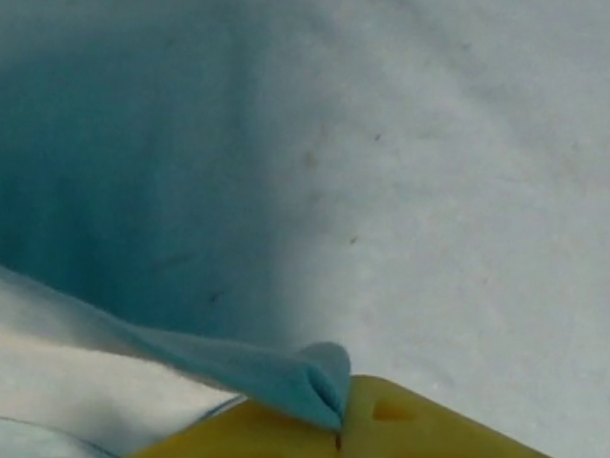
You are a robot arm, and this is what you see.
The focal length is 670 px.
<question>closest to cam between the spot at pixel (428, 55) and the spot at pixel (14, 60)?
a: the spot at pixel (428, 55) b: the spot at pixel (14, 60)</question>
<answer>b</answer>
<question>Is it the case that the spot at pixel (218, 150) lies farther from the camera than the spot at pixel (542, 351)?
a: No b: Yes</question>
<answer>a</answer>
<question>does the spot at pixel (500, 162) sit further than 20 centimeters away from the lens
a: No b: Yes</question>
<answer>b</answer>
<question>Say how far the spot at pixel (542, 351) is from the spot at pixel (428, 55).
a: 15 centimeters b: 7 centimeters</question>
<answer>a</answer>
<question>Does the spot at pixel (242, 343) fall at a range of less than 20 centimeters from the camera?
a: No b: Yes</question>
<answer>a</answer>
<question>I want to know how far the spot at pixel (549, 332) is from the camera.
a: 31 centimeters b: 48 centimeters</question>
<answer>a</answer>
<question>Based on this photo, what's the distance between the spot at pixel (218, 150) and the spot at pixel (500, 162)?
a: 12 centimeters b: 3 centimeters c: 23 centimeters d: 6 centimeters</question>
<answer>a</answer>
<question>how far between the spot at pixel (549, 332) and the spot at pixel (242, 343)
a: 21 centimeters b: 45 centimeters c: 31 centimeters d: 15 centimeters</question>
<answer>d</answer>
